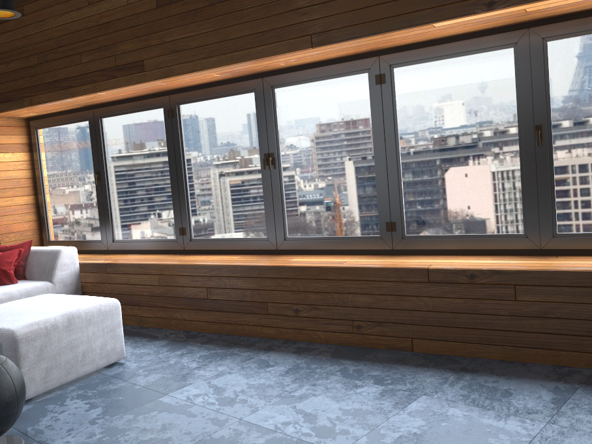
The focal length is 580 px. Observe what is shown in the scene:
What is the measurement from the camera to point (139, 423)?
9.43 feet

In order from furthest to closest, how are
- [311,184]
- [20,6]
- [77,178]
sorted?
[77,178] > [20,6] > [311,184]

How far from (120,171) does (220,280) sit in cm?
174

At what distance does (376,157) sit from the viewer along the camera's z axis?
4081 mm

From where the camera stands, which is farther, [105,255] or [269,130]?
[105,255]

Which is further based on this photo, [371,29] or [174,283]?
[174,283]

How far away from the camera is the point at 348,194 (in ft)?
13.9

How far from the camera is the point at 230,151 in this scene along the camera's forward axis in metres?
4.70

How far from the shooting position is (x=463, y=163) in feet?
12.5

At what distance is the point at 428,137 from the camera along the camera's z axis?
3.89m

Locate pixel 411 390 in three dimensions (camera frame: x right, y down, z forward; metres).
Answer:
(0.60, 0.87, 3.03)

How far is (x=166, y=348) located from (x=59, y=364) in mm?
856

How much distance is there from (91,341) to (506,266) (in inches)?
101

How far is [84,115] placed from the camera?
18.0 ft

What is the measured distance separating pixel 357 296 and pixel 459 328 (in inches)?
26.2

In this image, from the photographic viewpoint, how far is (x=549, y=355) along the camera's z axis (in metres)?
3.23

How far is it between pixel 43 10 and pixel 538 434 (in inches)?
192

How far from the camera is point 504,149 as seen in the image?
366cm

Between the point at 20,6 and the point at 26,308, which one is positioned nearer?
the point at 26,308

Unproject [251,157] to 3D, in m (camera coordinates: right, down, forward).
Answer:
(-0.36, -0.52, 4.61)

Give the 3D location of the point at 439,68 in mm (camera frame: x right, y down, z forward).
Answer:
(938, -1005, 3798)

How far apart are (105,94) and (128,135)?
0.52 meters

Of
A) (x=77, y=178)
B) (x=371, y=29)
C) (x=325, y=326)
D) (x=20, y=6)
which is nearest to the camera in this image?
(x=371, y=29)
